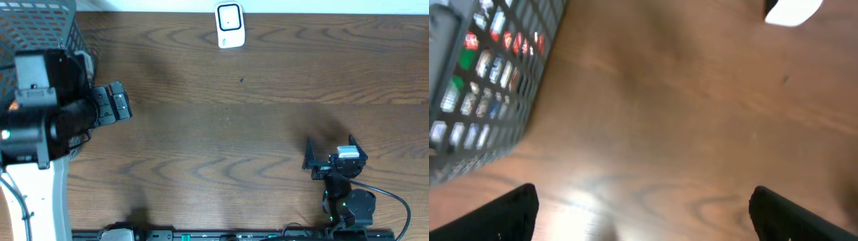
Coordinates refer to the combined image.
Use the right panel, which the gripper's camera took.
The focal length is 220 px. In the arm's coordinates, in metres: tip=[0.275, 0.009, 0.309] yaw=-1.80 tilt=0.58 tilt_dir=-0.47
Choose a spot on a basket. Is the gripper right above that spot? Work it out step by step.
Basket: pixel (489, 87)
Where the gripper would land: (617, 156)
Error right in the picture: about -0.133 m
Error up in the picture: about 0.077 m
Picture right, in the arm's axes = (cos(yaw), sin(yaw)) = (cos(-1.80), sin(-1.80)) = (-0.227, -0.974)
Picture up, in the arm's axes = (-sin(yaw), cos(yaw)) = (0.974, -0.227)
Move = error right * picture right + error up * picture up = -0.133 * (-0.227, -0.974) + 0.077 * (0.974, -0.227) = (0.105, 0.112) m
New position = tip + move = (0.275, 0.009) + (0.105, 0.112) = (0.380, 0.121) m
Distance to move = sqrt(0.105^2 + 0.112^2) = 0.154 m
Lined up (within 0.02 m)? 0.154 >= 0.02, so no
